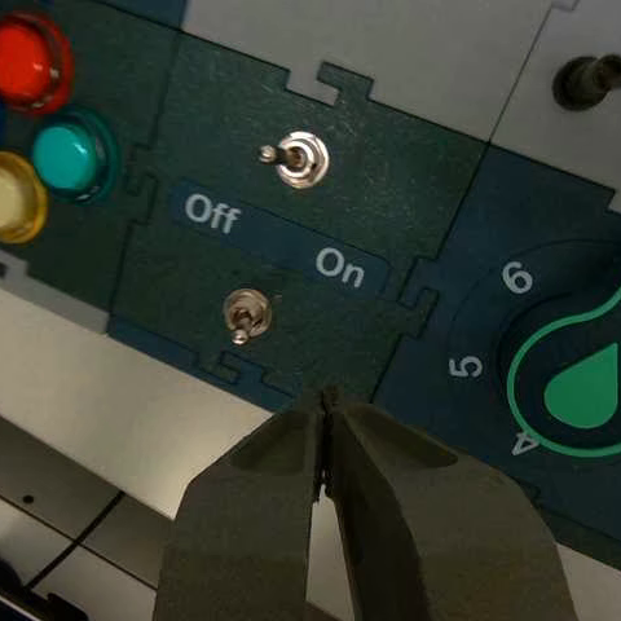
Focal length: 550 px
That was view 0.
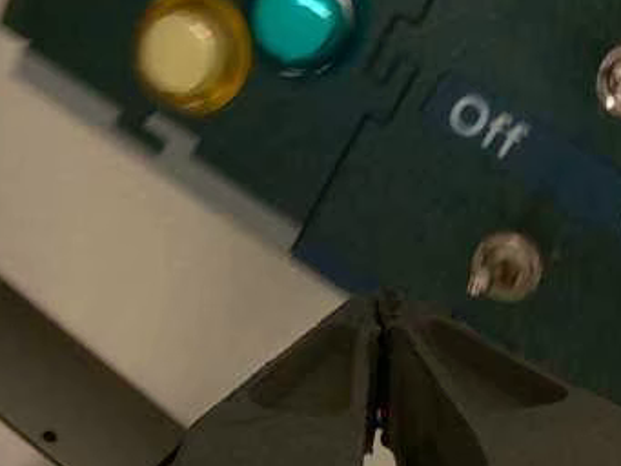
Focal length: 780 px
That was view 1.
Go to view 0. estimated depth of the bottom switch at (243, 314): 7.4 in
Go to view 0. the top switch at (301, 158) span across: 0.7 in
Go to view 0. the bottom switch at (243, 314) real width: 0.7 in
